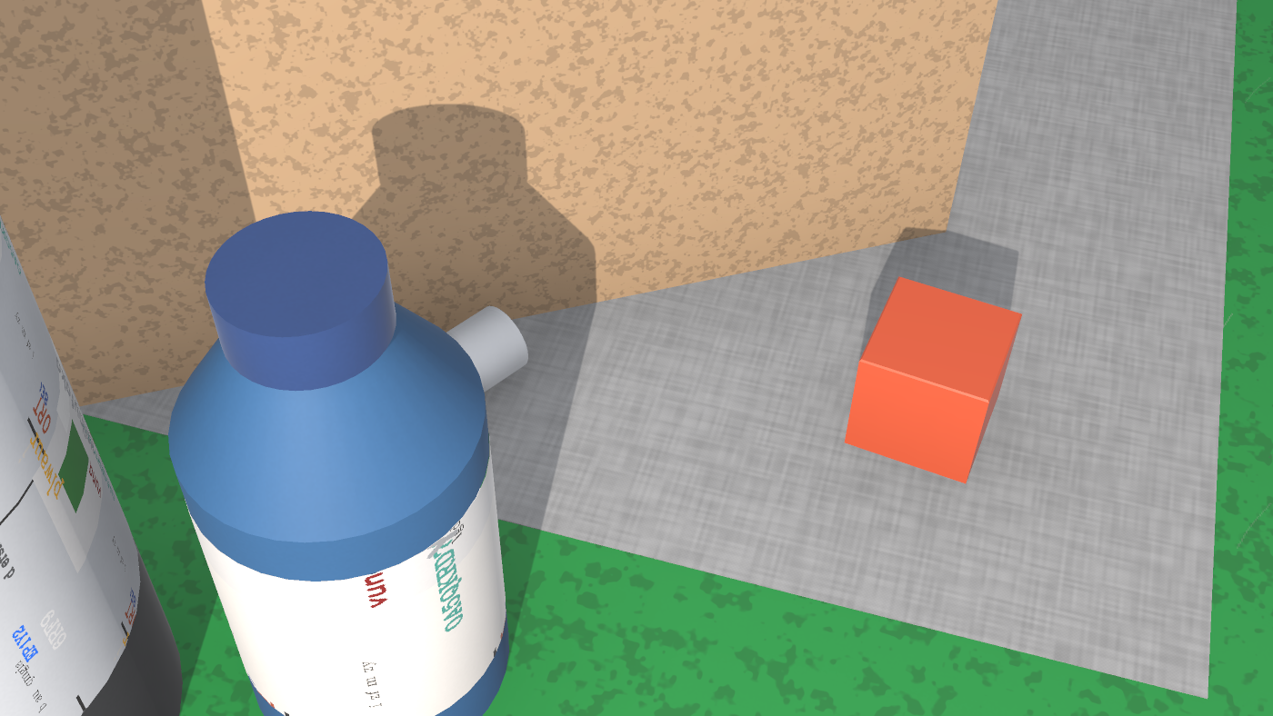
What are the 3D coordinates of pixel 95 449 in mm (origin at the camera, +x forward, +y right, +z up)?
(283, -104, -18)

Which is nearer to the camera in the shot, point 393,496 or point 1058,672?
point 393,496

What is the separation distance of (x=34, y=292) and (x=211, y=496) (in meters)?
0.12

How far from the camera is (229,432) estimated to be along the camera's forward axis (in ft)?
0.83

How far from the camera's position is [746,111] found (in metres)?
0.37

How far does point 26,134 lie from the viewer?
0.32m

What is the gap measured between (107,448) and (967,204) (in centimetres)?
25.0

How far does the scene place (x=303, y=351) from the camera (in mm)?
238

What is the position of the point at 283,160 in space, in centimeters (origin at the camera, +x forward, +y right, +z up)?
(34.4, -8.2, 4.6)

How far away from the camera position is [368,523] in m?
0.25

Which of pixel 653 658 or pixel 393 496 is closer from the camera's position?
pixel 393 496

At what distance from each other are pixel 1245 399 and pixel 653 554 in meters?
0.16

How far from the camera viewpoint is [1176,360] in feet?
1.30

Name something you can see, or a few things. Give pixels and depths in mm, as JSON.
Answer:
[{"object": "bottle", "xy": [342, 482], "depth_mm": 251}]

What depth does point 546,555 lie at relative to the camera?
35.2 cm

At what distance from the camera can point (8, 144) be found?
320 mm

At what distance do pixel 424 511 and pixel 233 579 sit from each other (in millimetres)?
41

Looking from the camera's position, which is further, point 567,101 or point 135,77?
point 567,101
